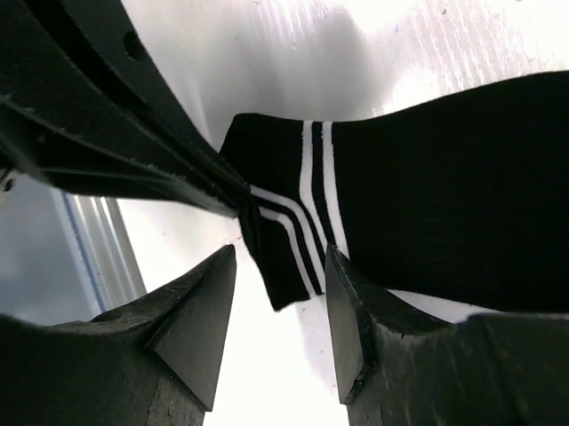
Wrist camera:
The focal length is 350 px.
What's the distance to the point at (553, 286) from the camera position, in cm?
11.2 cm
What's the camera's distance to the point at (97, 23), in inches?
3.9 in
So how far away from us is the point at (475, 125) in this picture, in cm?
12.2 cm
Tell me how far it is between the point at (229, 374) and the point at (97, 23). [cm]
22.1 cm
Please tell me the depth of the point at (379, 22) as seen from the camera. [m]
0.137 m
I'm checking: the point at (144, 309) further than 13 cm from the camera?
no
